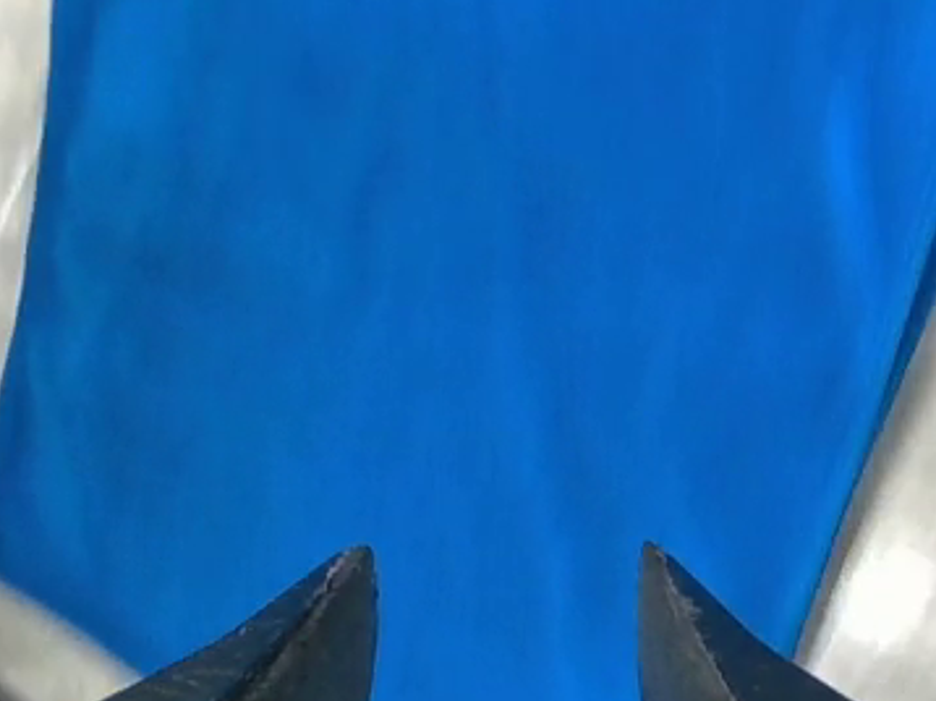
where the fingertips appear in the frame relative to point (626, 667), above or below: above
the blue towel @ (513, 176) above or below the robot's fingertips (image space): above
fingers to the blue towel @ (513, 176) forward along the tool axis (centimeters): 14.1
